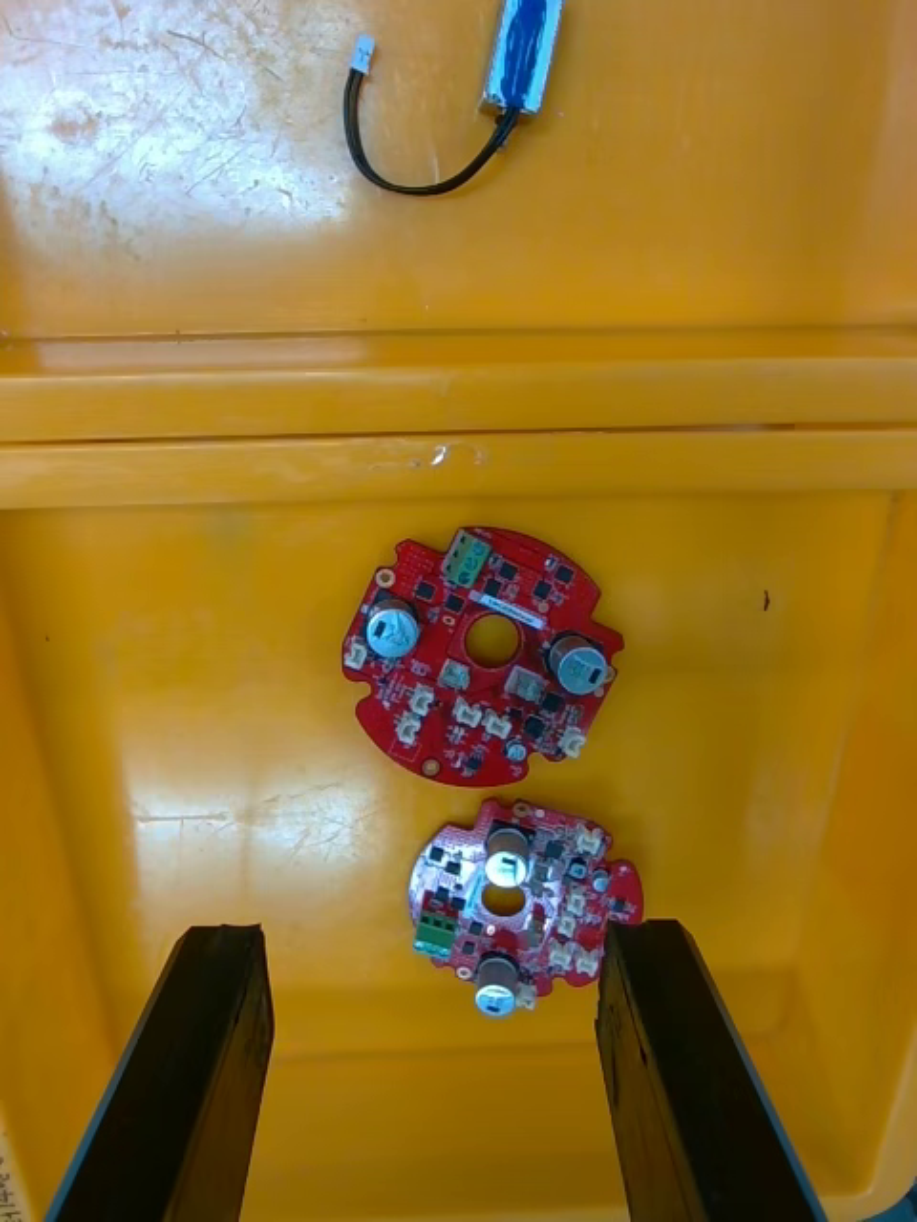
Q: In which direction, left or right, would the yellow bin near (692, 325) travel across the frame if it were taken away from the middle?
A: right
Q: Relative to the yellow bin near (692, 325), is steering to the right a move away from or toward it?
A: toward
